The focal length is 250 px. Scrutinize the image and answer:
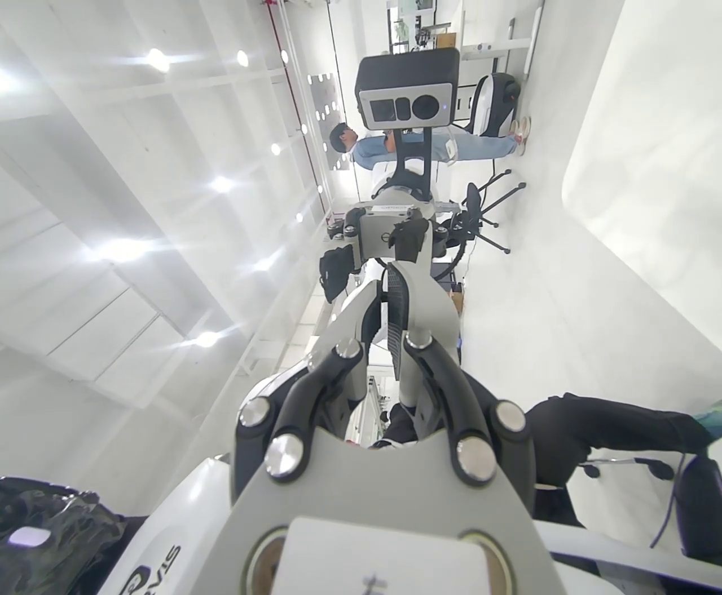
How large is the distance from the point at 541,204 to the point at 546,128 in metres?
0.538

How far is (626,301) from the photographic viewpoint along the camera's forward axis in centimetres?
116.9

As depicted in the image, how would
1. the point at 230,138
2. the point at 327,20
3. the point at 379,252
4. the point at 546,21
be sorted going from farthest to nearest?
the point at 327,20
the point at 230,138
the point at 546,21
the point at 379,252

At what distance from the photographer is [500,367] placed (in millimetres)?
2817

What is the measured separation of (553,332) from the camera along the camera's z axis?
5.816ft

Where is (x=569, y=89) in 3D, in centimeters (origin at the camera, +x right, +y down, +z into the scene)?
(117.6, -119.1, 158.8)

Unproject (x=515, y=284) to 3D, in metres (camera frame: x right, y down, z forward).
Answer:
(1.275, 0.064, 2.412)

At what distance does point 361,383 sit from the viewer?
3.64 inches

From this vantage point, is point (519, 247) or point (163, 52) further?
point (163, 52)

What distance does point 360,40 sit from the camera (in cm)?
505.9

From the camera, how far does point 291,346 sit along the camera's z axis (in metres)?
5.245

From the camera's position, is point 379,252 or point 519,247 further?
point 519,247

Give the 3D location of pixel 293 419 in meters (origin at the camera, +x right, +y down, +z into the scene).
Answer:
(-0.023, 0.036, 0.065)

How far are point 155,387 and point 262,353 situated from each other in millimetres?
1571

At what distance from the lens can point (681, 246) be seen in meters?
0.242

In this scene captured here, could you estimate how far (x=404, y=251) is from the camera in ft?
0.563

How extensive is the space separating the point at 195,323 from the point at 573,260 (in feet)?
14.758

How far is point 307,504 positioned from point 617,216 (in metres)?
0.430

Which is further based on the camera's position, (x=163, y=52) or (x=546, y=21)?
(x=163, y=52)

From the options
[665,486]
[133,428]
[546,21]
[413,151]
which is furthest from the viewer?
[133,428]

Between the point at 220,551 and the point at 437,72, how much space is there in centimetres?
22.1

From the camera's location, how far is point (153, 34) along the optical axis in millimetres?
3065

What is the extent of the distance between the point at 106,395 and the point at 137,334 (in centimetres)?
67.7
